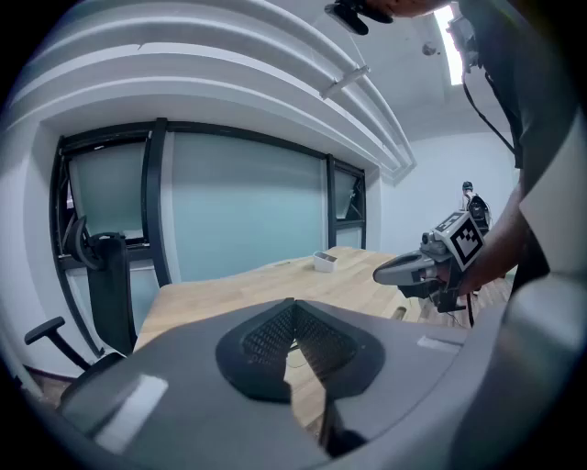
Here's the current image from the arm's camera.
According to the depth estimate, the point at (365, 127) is 1.363 m from the camera.
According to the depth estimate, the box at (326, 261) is 0.737 m from the camera.
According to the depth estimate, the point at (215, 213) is 1.018 m from the camera.
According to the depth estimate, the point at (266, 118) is 0.935 m from the camera.
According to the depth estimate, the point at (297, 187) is 1.522 m from the camera.
